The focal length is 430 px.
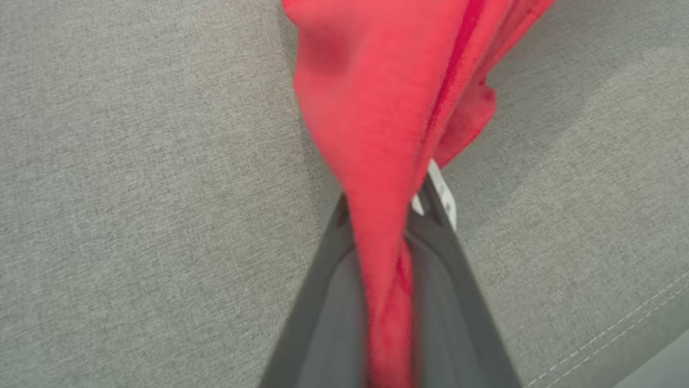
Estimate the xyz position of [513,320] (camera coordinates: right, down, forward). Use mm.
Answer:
(79, 59, 202)

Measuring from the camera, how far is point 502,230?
0.693ft

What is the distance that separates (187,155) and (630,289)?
236 millimetres

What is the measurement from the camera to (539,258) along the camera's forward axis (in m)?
0.21

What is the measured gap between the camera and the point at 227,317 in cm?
19.2

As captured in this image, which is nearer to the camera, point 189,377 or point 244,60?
point 189,377

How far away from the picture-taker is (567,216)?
217mm

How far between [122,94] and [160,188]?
0.07 m

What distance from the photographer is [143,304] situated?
19.1 centimetres

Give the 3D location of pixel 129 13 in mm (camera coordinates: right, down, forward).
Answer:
(-134, -112, 261)

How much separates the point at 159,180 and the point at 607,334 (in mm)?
232

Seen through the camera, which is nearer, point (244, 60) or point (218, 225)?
point (218, 225)

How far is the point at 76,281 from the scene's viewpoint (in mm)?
193

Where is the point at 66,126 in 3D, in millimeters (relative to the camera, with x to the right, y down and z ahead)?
(-143, -35, 224)

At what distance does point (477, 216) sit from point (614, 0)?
209 millimetres

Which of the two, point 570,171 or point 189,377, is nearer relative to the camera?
point 189,377

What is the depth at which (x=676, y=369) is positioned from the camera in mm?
492

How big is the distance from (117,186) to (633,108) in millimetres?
290

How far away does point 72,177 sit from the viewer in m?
0.21

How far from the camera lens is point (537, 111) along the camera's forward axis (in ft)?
0.77

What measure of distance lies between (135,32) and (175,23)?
2.3 cm
